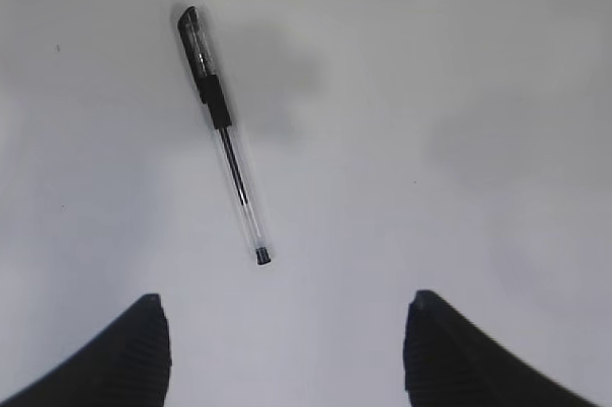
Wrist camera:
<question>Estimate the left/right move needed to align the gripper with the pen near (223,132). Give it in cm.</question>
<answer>My estimate is 3.2 cm left.</answer>
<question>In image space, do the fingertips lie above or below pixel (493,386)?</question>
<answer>The fingertips appear above pixel (493,386) in the photo.</answer>
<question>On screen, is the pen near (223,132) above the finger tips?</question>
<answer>Yes.</answer>
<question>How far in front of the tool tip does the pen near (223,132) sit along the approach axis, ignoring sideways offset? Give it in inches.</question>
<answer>Something like 7.0 in.</answer>
